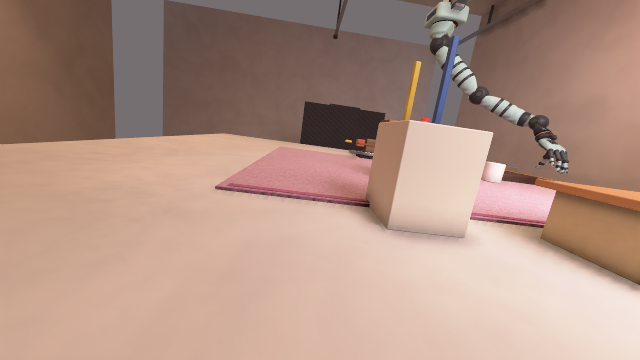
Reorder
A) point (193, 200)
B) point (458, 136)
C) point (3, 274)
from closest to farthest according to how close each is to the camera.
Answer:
point (3, 274) < point (458, 136) < point (193, 200)

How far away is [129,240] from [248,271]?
0.12 m

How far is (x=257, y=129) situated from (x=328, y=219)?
453.7 cm

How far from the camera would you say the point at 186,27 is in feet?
13.78

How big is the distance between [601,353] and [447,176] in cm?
21.0

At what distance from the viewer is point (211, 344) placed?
0.14 m

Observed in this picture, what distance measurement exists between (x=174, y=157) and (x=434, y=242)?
0.67m

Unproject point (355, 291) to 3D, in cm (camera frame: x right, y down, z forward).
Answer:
(3.0, 9.3, 20.1)

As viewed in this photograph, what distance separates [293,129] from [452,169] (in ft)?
14.65

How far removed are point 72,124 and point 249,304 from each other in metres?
3.76

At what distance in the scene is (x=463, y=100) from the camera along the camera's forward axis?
3378 mm

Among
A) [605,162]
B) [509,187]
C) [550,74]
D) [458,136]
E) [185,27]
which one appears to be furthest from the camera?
[185,27]

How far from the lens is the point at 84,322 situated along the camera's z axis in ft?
0.46

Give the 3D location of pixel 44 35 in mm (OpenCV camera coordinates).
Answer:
(-2628, -1378, 2303)

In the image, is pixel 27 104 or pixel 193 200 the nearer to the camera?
pixel 193 200

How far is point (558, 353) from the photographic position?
0.542 feet

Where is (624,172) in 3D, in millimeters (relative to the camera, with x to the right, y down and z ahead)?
(2009, -49, 1592)

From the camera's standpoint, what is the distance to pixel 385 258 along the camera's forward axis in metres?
0.26

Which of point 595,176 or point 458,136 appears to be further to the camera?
point 595,176

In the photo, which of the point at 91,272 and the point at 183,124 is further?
the point at 183,124

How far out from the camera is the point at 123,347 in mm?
128

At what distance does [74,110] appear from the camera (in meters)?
2.69

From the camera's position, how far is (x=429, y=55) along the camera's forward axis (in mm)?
4484
